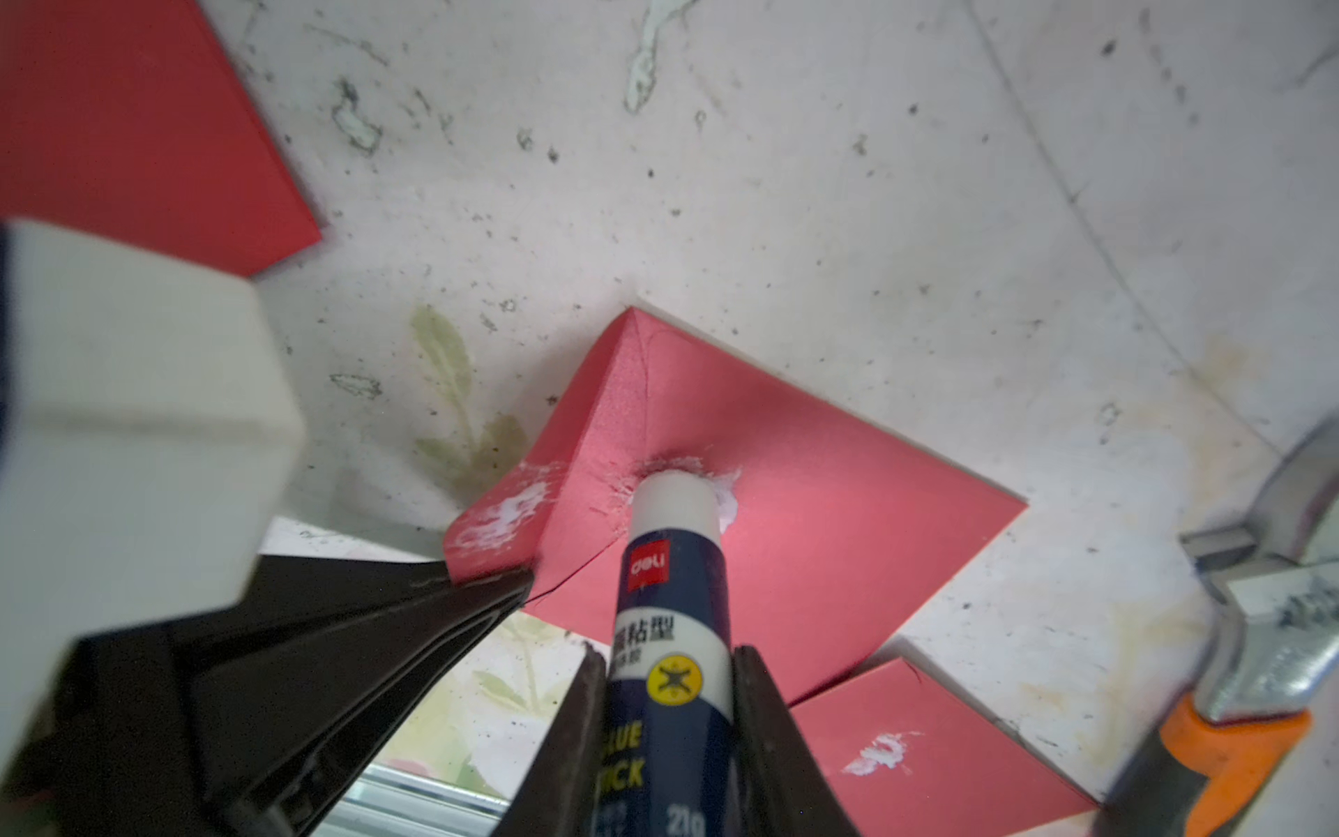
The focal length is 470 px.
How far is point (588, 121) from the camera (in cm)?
9.6
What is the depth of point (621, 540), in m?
0.144
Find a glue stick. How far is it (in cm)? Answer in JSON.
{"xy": [662, 780], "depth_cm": 6.9}
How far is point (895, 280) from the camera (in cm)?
10.2
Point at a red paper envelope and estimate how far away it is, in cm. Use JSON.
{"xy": [862, 521], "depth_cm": 12.9}
